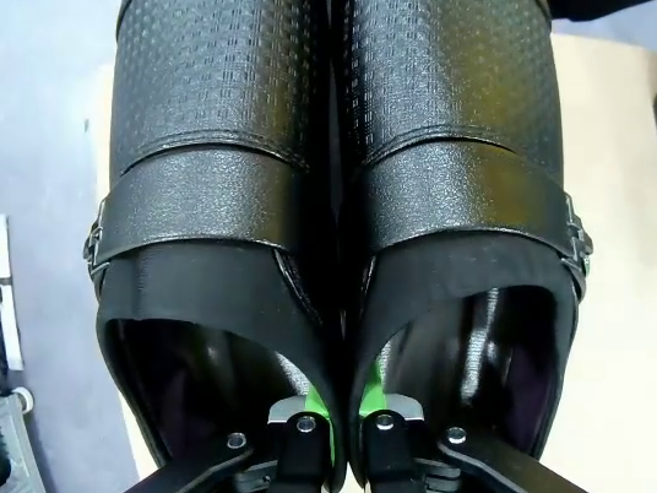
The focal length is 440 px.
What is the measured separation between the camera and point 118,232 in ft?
0.34

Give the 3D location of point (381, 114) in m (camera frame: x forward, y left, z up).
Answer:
(0.116, -0.014, 0.035)

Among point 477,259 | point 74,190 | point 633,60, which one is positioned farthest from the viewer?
point 74,190

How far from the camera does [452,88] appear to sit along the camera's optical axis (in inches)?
4.31

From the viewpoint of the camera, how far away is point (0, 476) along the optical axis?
0.98m

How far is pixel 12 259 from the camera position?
4.016 ft

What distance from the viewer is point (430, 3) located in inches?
4.38

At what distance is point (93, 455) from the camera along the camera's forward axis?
4.059ft

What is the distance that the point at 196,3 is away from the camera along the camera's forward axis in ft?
0.37

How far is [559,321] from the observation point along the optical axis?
104 mm

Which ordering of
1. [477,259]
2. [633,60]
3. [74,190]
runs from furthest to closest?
[74,190] > [633,60] > [477,259]

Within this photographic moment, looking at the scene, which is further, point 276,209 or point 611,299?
point 611,299

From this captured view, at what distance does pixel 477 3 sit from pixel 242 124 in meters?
0.08

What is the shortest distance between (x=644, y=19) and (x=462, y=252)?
162.9cm

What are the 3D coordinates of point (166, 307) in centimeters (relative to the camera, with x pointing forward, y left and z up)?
(9.4, 3.6, -1.3)

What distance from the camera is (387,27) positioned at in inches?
4.55

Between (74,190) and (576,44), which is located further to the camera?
(74,190)

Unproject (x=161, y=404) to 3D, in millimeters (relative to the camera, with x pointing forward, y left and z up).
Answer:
(120, 50, -46)

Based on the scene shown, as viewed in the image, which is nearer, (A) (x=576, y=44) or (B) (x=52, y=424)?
(A) (x=576, y=44)

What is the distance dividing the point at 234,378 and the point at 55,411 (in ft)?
4.94

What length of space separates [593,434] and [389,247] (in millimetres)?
344

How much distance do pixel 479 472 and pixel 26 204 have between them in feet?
5.05

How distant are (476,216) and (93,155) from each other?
137.5 centimetres
